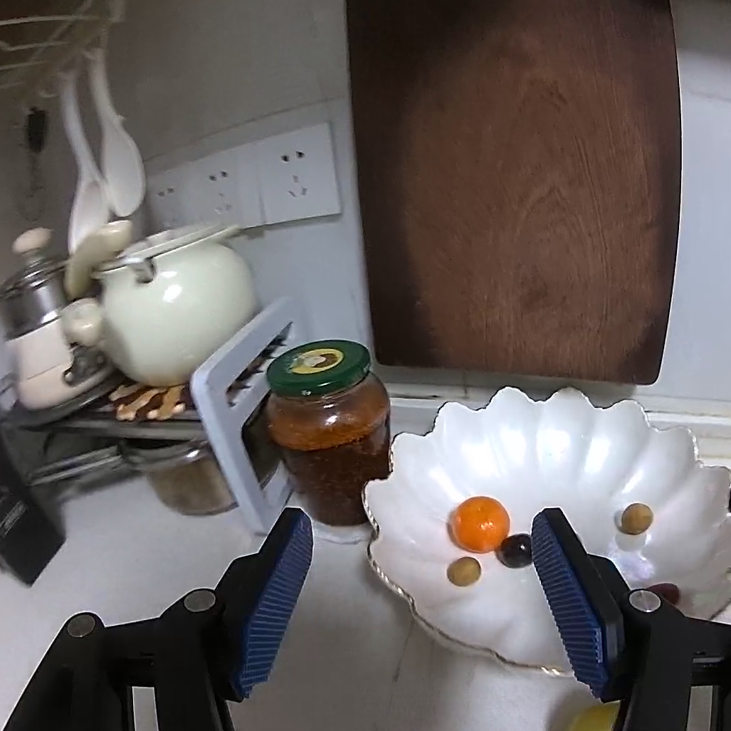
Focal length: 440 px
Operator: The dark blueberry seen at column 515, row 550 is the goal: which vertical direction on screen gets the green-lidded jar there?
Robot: Down
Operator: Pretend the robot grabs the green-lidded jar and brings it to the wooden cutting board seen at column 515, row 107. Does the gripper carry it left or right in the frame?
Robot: Right
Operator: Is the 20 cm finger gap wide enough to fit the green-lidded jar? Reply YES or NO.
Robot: YES
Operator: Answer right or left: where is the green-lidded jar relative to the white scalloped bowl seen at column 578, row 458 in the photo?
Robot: Left
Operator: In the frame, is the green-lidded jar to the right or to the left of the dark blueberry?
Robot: Left
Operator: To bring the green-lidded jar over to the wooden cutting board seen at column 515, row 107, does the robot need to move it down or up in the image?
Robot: Up
